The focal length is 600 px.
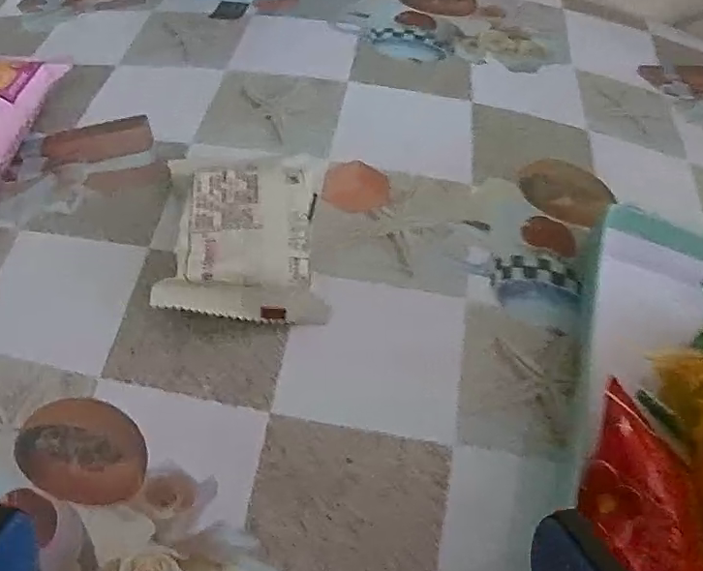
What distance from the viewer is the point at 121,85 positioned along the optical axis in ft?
0.987

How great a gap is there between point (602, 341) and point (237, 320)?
0.147 metres

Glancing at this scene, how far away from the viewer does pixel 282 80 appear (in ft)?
1.003

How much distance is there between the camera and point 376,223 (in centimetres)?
25.6

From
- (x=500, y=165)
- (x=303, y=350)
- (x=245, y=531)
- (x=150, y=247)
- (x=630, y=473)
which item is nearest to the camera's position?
(x=630, y=473)

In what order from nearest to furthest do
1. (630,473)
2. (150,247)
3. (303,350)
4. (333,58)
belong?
(630,473) → (303,350) → (150,247) → (333,58)

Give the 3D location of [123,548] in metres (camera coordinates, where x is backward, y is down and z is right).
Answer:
(-0.176, 0.088, -0.076)

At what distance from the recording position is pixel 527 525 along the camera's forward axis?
0.628 ft

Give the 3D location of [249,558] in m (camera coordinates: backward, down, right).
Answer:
(-0.179, 0.090, -0.032)

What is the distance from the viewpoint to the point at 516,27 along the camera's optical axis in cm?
35.3

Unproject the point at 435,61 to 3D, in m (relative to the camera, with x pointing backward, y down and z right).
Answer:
(-0.324, -0.129, 0.050)

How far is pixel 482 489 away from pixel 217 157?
0.187 meters

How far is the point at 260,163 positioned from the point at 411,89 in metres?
0.097

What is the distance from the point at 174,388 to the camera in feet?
0.687

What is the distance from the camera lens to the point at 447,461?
202 millimetres

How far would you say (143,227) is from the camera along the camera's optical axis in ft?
0.812

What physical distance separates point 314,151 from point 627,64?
23.0cm

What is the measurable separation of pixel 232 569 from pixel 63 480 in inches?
2.74

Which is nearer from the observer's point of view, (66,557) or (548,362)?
(66,557)

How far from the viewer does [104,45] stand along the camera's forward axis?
0.323 metres

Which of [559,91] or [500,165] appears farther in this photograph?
[559,91]

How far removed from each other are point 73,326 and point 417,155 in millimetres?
174

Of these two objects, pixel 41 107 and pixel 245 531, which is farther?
pixel 41 107
